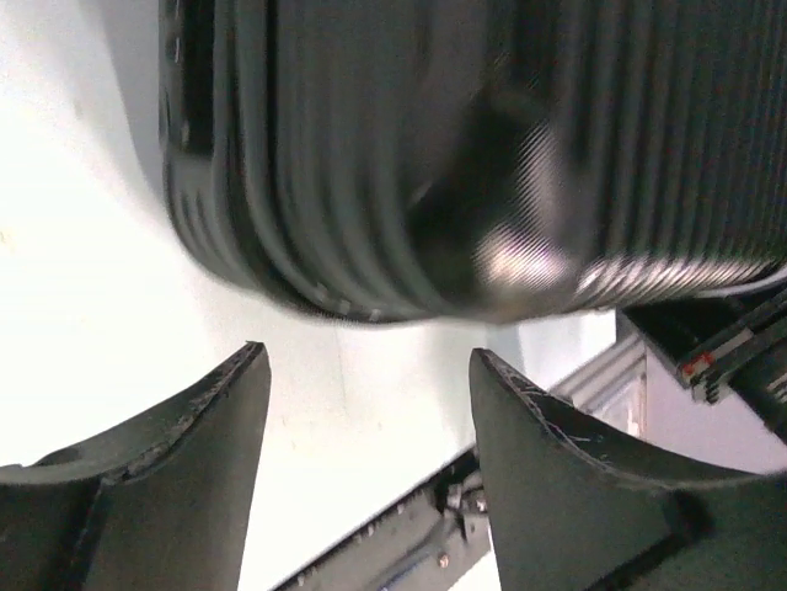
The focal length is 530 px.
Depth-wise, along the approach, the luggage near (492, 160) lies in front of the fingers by 3.7 cm.
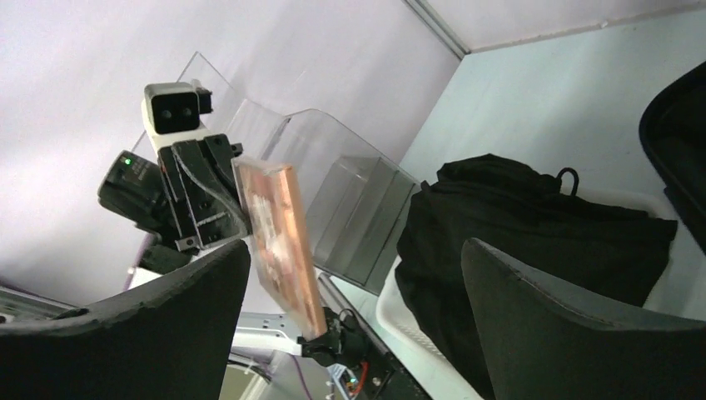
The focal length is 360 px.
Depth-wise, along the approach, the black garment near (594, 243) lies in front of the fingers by 9.2 cm.
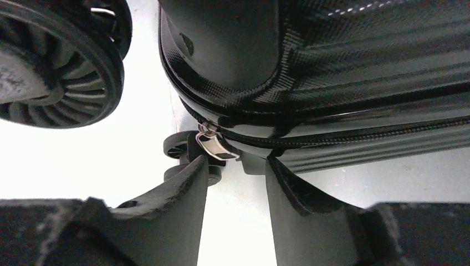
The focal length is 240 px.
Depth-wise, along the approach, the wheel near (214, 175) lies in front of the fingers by 2.9 cm.
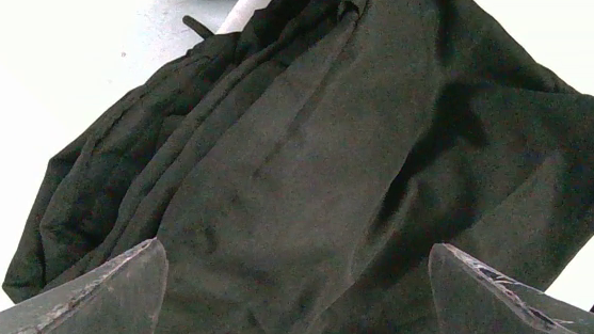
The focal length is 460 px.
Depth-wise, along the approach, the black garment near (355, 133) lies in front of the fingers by 9.2 cm.
